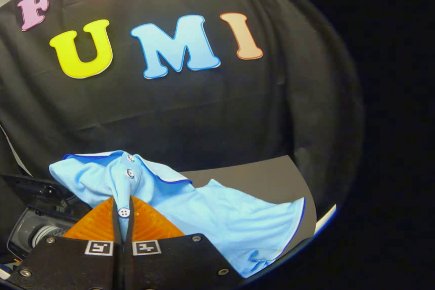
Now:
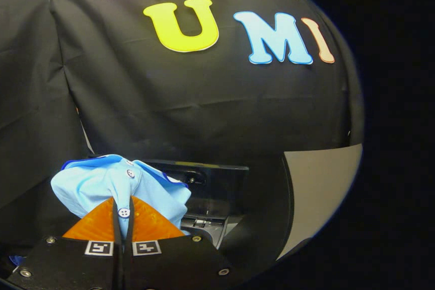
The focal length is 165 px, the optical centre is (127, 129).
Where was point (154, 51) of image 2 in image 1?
[59, 79]
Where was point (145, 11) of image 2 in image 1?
[51, 42]
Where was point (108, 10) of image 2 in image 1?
[23, 43]
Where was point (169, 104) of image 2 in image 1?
[75, 126]
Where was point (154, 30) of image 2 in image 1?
[58, 60]
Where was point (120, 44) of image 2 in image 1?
[31, 76]
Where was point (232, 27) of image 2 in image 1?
[129, 44]
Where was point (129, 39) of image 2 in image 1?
[37, 71]
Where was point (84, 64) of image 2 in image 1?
[6, 96]
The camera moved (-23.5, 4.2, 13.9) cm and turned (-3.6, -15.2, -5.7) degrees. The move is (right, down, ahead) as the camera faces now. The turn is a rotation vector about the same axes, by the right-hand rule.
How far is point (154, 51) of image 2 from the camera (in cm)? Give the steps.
Match in image 1: (59, 79)
Lens distortion: too large to triangulate
Depth ≈ 65.3 cm
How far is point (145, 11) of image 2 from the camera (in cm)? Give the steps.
Match in image 1: (51, 42)
Lens distortion: too large to triangulate
Depth ≈ 56.9 cm
